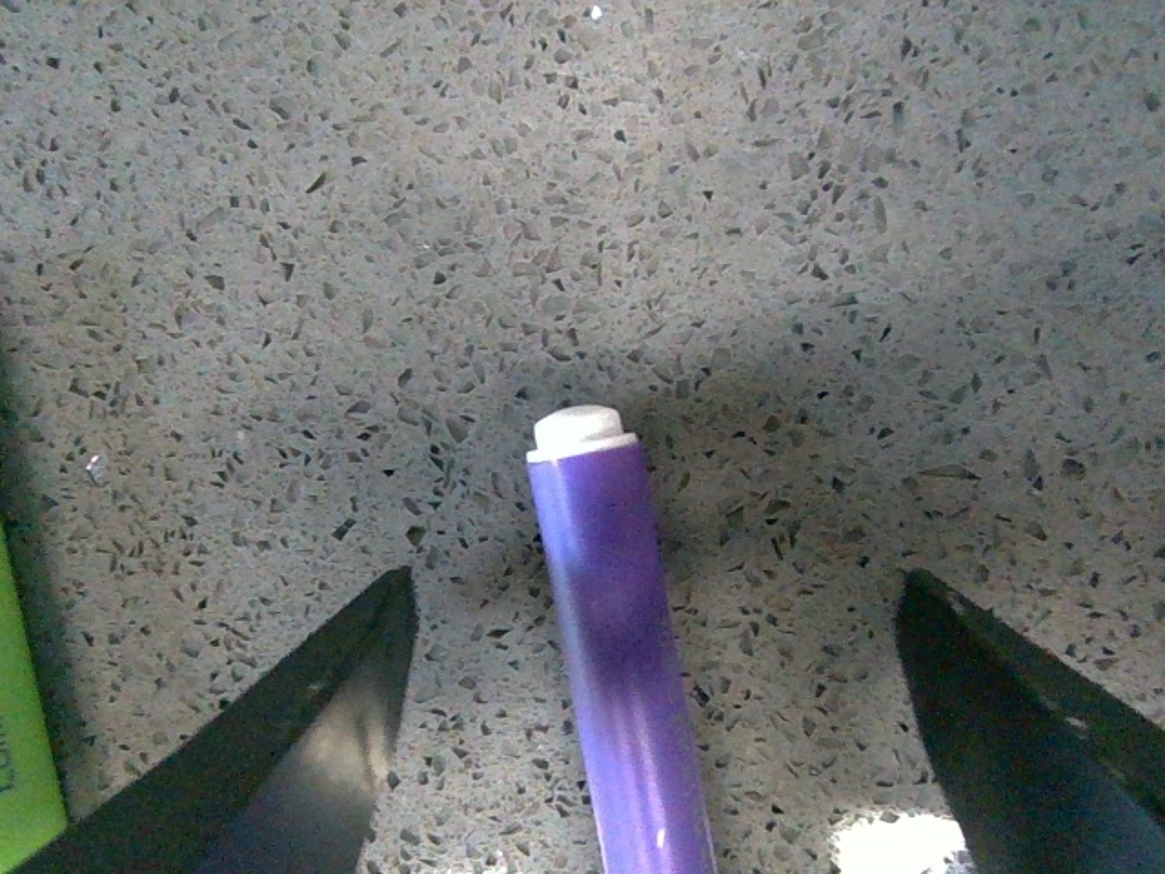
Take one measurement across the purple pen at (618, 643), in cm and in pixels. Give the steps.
Actual span ≈ 1.5 cm
Edges: (564, 654), (673, 634)
Span in the image = √((673 - 564)² + (654 - 634)²) = 111 px
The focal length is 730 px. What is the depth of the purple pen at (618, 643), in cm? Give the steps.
Distance = focal length · actual span / span in the image = 730 · 1.5 / 111 = 9.9 cm
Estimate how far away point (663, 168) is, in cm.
10.6
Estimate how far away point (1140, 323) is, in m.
0.10
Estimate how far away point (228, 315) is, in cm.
11.1
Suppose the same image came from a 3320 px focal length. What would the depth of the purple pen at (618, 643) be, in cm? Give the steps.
Distance = focal length · actual span / span in the image = 3320 · 1.5 / 111 = 44.9 cm
